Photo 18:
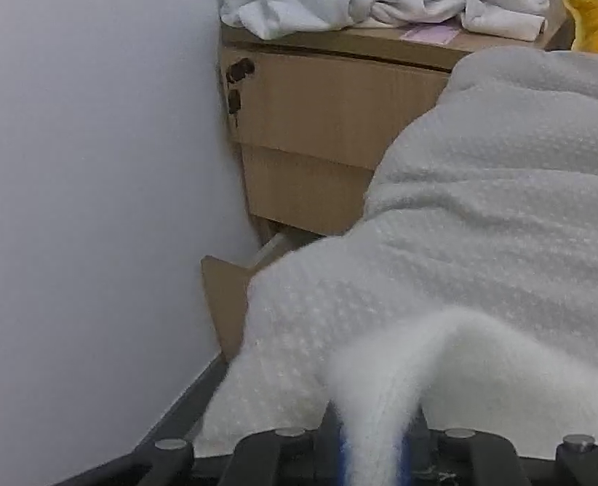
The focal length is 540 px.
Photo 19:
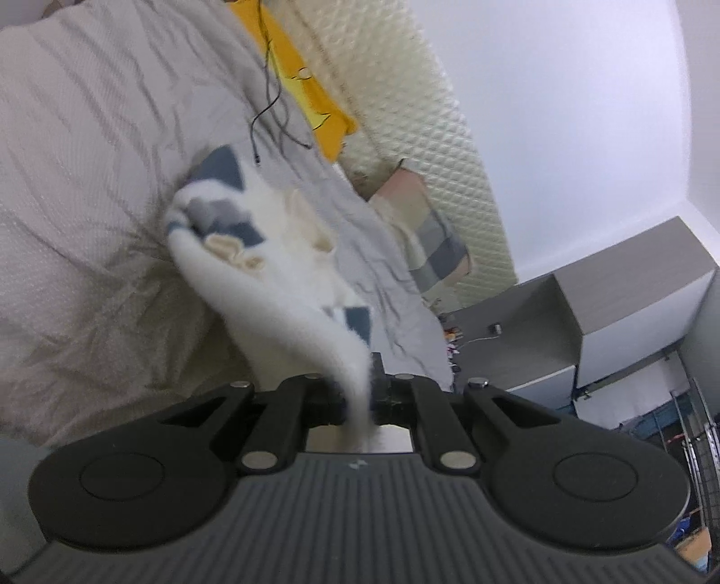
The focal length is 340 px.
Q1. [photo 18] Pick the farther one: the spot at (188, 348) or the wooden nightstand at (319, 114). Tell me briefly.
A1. Looks like the spot at (188, 348).

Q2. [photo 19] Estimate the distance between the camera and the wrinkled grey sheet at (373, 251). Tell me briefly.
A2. Approximately 1047 millimeters.

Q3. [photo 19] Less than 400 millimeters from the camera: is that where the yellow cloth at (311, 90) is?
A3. no

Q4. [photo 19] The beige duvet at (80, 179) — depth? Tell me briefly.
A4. 256 millimeters or so.

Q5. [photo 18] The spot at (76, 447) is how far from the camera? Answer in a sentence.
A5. It's roughly 692 millimeters from the lens.

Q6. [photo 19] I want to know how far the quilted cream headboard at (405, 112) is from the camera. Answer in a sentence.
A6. The camera is 1158 millimeters from the quilted cream headboard at (405, 112).

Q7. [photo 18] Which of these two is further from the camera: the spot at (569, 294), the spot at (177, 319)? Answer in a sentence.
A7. My answer is the spot at (177, 319).

